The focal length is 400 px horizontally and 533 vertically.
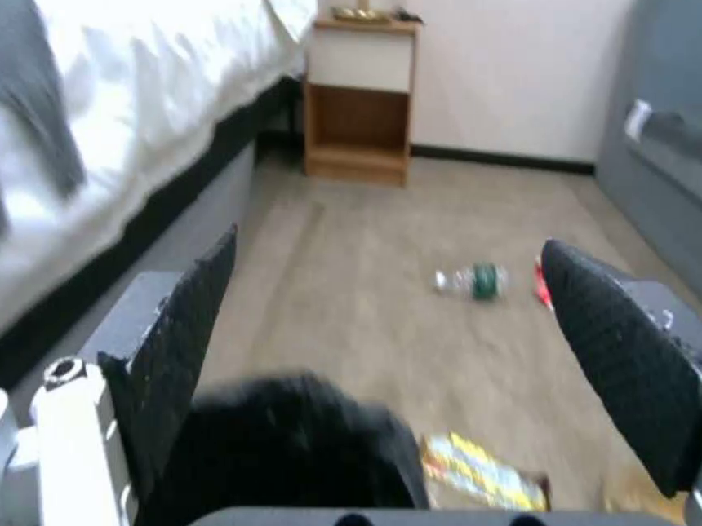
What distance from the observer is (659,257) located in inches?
47.44

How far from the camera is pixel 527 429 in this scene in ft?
2.36

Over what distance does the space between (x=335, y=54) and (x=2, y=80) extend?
1.14 meters

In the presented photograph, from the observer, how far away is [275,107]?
1.41 m

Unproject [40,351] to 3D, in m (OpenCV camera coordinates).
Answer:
(-0.377, 0.081, 0.484)

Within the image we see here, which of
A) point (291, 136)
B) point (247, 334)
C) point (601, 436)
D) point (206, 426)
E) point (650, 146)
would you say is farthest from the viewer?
point (291, 136)

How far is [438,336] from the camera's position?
2.947 feet

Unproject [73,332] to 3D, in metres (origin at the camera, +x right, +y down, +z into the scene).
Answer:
(-0.373, 0.070, 0.535)

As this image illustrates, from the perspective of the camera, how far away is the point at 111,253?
586mm

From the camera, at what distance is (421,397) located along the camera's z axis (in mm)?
762

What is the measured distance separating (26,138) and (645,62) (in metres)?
1.76

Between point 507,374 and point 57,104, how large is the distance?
807 millimetres

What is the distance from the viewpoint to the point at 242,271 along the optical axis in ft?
3.44

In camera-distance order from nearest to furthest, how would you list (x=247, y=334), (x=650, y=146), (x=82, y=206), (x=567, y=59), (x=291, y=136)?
(x=82, y=206), (x=247, y=334), (x=650, y=146), (x=567, y=59), (x=291, y=136)

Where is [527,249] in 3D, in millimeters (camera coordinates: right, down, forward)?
(546, -30, 1214)

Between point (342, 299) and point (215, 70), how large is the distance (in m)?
0.48

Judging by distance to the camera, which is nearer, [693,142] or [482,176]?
[693,142]

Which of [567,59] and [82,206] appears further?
[567,59]

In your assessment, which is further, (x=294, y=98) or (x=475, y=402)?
(x=294, y=98)

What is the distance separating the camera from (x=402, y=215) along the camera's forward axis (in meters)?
1.35

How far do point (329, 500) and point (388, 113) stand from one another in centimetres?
149.2

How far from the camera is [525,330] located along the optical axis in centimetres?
92.8

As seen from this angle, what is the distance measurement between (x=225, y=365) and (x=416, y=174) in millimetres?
1101
